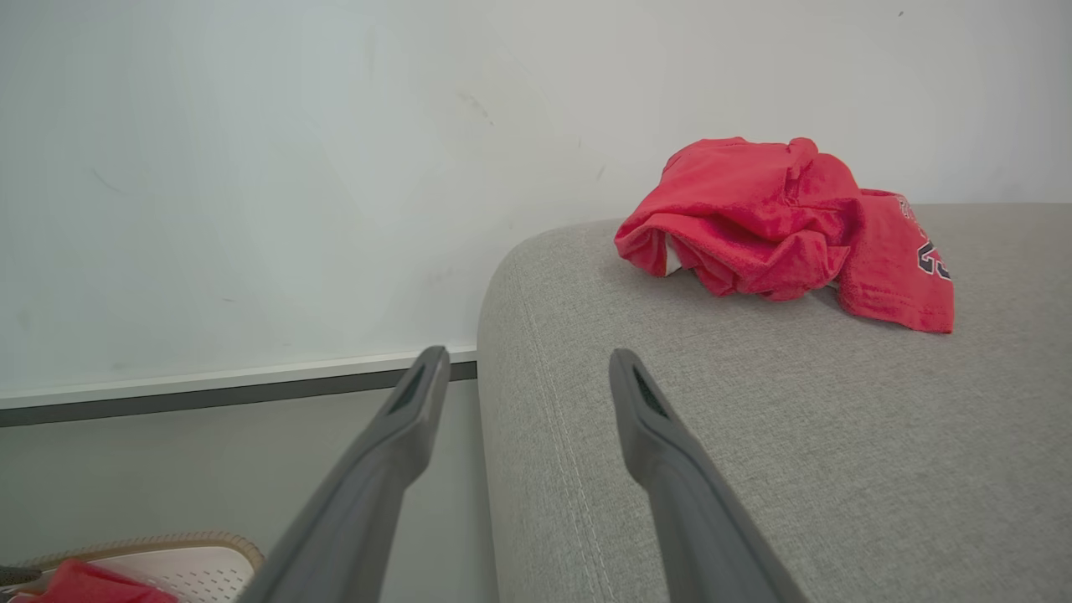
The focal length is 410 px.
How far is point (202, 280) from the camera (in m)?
0.533
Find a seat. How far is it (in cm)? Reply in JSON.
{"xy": [837, 435], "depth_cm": 19.5}
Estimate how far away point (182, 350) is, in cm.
59.2
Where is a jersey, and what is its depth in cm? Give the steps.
Position in the image: (753, 218)
Edge pixels: (648, 196), (936, 248)
Size in the image = √((936 - 648)² + (248 - 196)²) = 293 px
Real size ≈ 18.9 cm
Depth = focal length × real size / size in the image = 410 × 18.9 / 293 = 26.4 cm
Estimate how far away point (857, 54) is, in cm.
49.1
